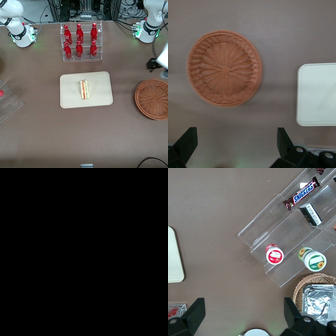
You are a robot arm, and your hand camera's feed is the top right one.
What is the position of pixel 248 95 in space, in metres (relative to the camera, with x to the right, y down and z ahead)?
(-0.016, 0.045, 0.533)

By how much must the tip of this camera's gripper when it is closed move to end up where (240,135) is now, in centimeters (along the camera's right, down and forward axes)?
(-3.8, 18.7, 46.3)

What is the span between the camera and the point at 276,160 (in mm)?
86

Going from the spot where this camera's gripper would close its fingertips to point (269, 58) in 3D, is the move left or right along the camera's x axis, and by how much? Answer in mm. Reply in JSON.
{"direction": "right", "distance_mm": 87}

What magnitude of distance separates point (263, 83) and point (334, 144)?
416 millimetres

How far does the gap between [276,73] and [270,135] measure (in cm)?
28.3

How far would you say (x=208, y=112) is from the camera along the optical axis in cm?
61.2

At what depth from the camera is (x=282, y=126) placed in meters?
0.602

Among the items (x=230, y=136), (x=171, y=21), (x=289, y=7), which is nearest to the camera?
(x=289, y=7)

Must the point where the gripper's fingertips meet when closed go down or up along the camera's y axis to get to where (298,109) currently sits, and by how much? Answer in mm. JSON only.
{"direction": "down", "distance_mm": 53}

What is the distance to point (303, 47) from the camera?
530 mm

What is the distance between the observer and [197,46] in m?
0.508

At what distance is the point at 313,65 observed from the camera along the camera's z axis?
0.540 m

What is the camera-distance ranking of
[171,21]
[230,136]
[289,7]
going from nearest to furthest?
[289,7], [171,21], [230,136]

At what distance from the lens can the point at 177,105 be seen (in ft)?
2.020

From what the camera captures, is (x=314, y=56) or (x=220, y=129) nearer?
(x=314, y=56)

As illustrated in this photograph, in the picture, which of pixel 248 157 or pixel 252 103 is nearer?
pixel 252 103

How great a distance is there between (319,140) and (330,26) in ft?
1.554

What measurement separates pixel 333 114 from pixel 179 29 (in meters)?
0.728

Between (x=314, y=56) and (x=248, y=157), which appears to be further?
(x=248, y=157)

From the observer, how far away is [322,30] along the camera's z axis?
51.5cm

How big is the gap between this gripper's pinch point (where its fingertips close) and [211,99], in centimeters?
41.9

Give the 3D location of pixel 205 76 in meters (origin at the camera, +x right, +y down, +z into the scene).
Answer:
(-0.195, -0.032, 0.567)

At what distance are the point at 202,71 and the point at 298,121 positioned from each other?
18.23 inches

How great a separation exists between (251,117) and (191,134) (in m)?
0.486

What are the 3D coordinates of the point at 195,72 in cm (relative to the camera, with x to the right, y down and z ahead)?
(-23.0, -4.5, 54.6)

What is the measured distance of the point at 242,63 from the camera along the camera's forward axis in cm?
54.4
